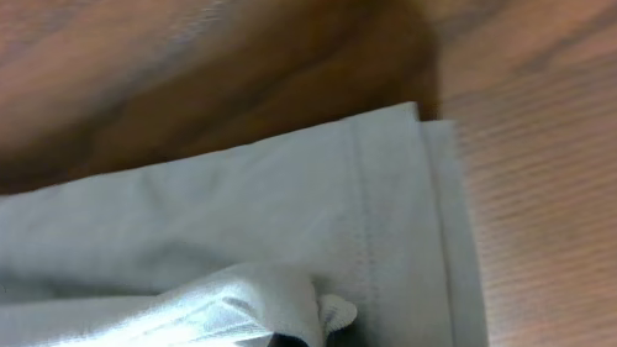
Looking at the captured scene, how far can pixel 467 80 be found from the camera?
4.84 inches

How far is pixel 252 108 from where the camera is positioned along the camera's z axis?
0.132m

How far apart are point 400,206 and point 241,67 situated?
0.218 feet

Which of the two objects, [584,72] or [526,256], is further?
[526,256]

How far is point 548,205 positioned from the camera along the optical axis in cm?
14.3

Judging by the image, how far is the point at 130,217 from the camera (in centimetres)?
14.6

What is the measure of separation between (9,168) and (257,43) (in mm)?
105

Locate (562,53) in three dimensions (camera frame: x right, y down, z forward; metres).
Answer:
(0.076, -0.036, 0.117)

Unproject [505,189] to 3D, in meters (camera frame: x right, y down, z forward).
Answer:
(0.071, 0.006, 0.141)

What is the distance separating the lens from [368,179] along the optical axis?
129mm

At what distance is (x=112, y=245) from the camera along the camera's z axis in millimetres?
148

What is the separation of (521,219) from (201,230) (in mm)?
117

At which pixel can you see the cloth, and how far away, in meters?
(240, 214), 0.138 meters

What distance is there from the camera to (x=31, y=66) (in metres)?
0.129

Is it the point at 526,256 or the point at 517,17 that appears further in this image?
the point at 526,256

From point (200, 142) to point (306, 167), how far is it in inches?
1.49

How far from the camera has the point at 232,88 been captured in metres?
0.129

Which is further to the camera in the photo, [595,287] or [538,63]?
[595,287]
